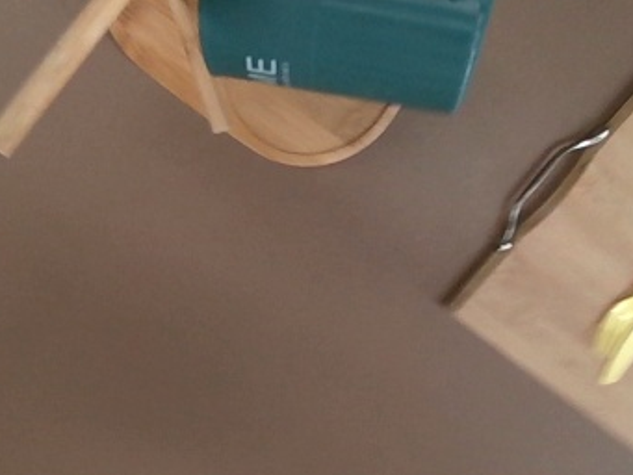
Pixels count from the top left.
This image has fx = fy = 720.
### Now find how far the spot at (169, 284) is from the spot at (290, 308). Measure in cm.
9.6 cm.

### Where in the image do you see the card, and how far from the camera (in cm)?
This image doesn't seem to have a card in it.

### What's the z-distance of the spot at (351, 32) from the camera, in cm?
24.8 cm.

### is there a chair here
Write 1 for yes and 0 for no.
0

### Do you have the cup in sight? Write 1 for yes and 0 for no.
1

